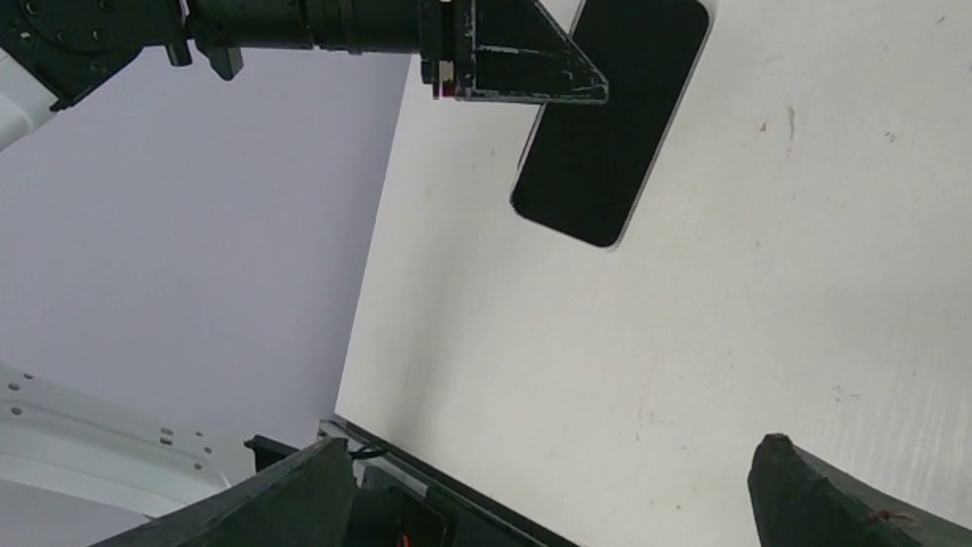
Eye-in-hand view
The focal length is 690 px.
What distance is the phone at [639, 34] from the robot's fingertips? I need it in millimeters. 362
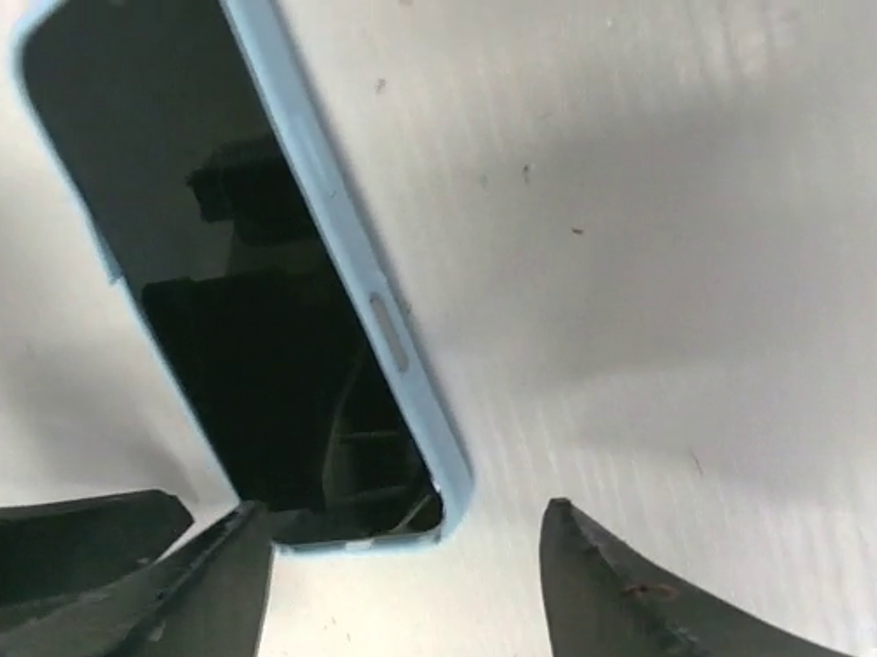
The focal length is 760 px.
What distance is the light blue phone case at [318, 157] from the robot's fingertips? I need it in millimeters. 78
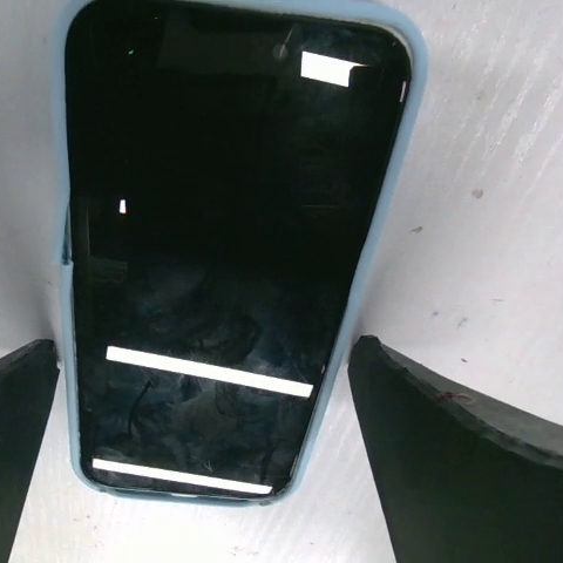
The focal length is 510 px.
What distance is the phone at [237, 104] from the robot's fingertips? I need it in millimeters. 71
